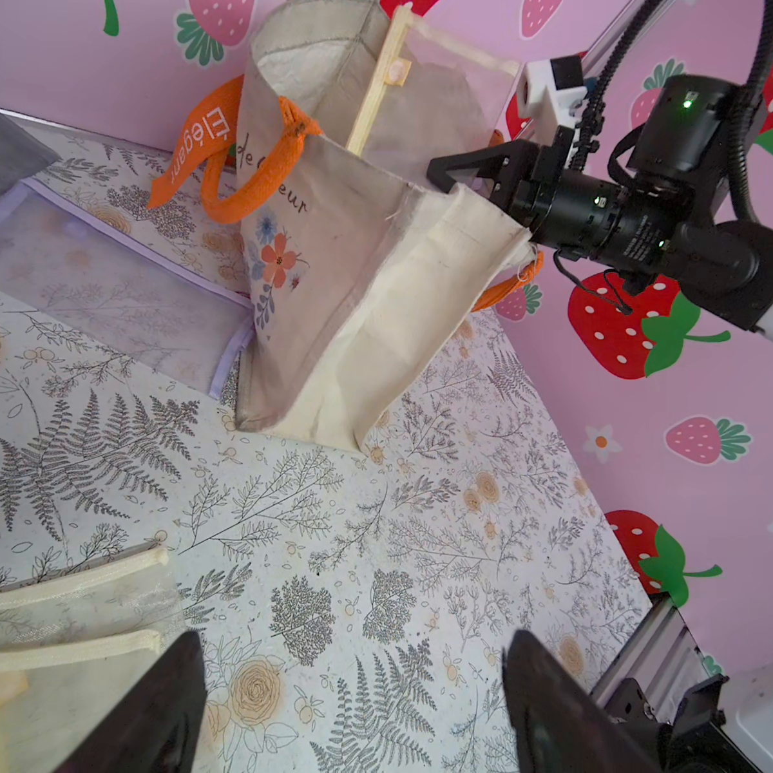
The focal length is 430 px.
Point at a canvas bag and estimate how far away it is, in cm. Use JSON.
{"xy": [379, 256], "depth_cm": 28.2}
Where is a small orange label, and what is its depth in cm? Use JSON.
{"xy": [207, 138], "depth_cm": 37.5}
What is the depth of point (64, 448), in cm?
31.9
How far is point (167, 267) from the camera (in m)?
0.432
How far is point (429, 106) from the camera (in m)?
0.401
